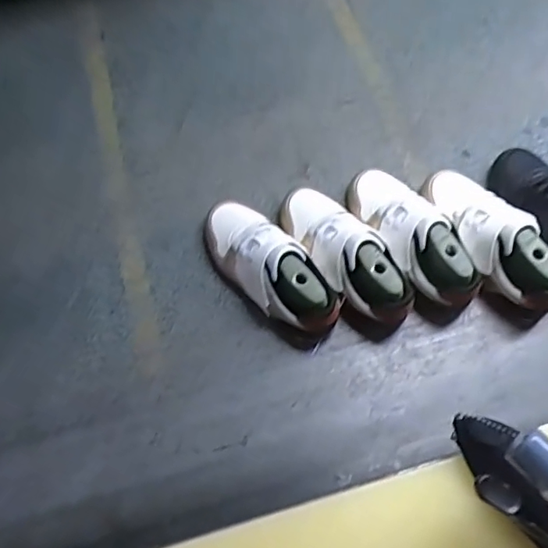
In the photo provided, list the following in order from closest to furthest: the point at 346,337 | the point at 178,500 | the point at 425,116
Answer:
the point at 178,500 → the point at 346,337 → the point at 425,116

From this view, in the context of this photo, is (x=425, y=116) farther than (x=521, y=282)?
Yes

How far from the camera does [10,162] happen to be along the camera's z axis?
2.341 feet

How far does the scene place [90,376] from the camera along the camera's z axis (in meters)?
0.532

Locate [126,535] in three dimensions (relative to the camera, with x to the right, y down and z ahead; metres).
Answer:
(-0.131, 0.232, 0.464)

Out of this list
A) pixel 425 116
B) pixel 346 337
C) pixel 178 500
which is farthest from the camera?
pixel 425 116

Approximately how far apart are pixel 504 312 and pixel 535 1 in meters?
0.459

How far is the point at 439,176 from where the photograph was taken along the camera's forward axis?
0.586 metres

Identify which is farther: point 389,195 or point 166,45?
point 166,45

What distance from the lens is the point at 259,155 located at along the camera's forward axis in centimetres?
64.1

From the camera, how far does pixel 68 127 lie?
857mm

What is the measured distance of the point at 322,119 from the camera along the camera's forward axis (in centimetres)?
64.8

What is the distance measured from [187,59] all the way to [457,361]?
0.505 metres

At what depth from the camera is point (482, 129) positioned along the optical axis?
640mm

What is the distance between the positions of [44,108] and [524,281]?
0.719 m

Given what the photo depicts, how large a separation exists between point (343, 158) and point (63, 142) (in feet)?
1.572

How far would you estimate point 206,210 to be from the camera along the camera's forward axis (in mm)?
607

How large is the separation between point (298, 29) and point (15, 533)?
67.1 cm

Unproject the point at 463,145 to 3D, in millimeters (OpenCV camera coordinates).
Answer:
(229, -155, 631)

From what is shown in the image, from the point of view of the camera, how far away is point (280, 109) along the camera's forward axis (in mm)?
660

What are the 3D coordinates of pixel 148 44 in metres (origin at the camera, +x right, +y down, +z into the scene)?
(-0.169, -0.309, 0.706)

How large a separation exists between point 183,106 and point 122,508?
463 mm

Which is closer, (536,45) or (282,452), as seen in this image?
(282,452)
